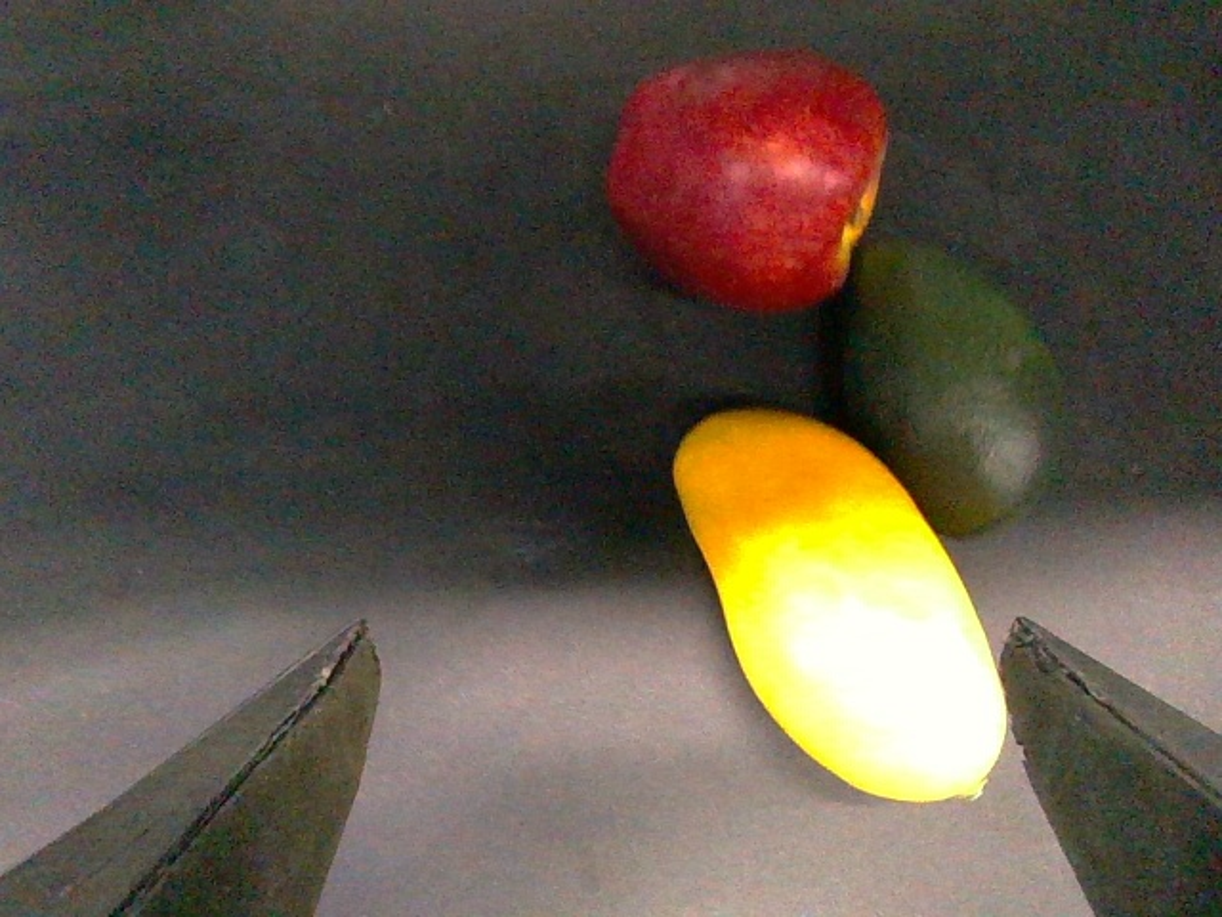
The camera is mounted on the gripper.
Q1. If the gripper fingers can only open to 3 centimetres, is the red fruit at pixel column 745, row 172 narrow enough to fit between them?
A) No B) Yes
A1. A

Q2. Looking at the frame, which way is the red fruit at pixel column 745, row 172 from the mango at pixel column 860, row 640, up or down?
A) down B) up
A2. B

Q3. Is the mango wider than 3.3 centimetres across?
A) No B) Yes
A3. B

